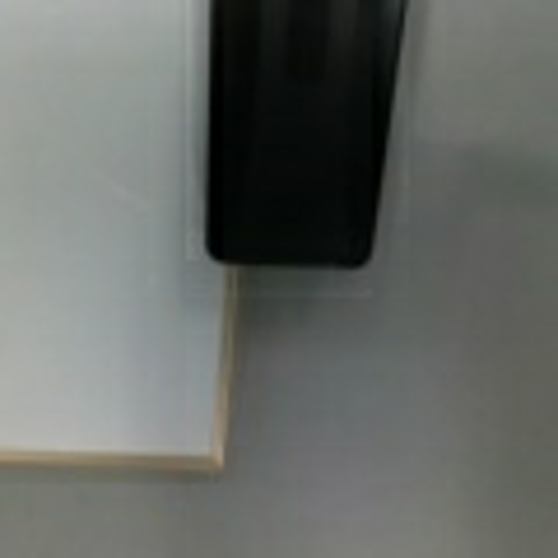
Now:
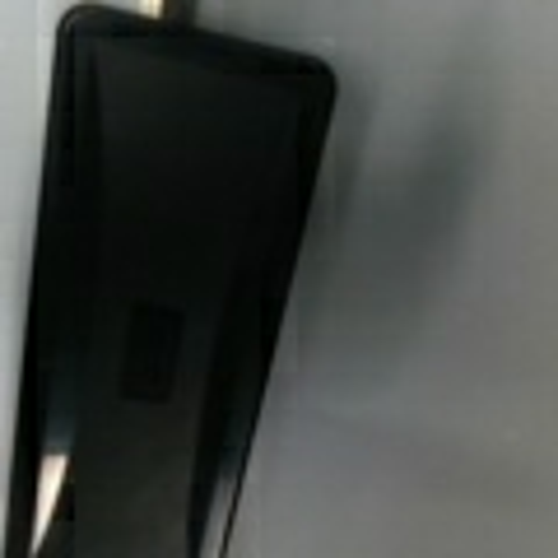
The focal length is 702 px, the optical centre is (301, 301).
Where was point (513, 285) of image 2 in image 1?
out of view
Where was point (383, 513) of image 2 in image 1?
[494, 232]
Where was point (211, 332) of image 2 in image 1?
[353, 14]
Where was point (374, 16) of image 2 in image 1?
out of view
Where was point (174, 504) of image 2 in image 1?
[334, 180]
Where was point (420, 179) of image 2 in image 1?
out of view
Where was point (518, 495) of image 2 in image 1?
out of view
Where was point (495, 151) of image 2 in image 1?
out of view
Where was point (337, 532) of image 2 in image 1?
[455, 254]
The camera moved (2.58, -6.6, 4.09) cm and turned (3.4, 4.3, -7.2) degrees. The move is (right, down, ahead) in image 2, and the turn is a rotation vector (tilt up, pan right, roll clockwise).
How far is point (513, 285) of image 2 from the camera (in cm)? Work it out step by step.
Same point in image 1: out of view, so can't triangulate
Depth by eye ≈ 19.2 cm
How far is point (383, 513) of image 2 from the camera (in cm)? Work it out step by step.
Same point in image 1: (494, 232)
Lens distortion: small
Without the rotation = (494, 232) rotated by (-3.4, -4.3, 7.2) degrees = (442, 296)
Disparity in y = 296 − 513 = -217 px
Pixels from centre = 296 − 301 = -5 px
Depth = (focal length × move down − pixels from centre × move ahead) / disparity = (702 × (-6.6) − (-5) × 4.09) / (-217) = (-4633.2 − (-20.45)) / (-217) = -4612.75 / (-217) = 21.3 cm
